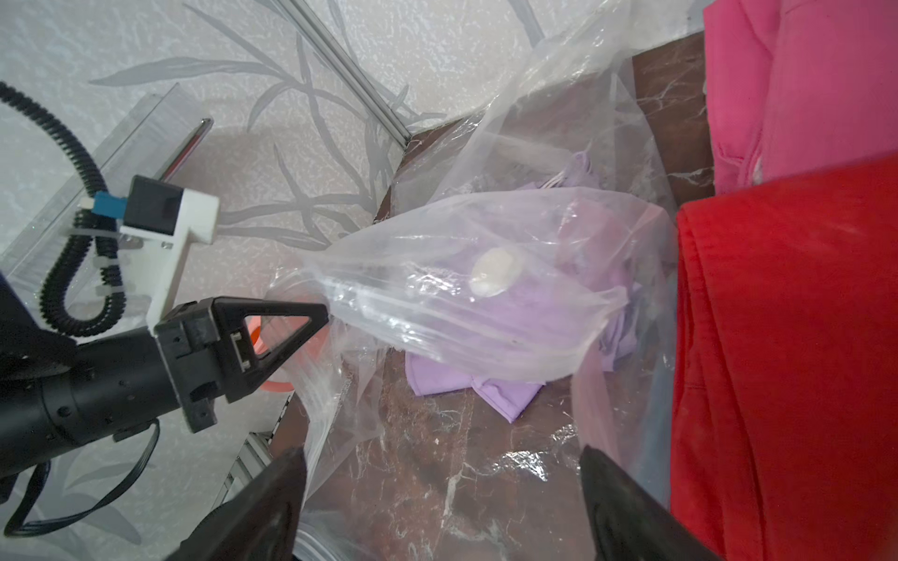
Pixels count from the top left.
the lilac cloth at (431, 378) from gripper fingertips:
12 inches
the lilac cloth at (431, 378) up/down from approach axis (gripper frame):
down: 7 inches
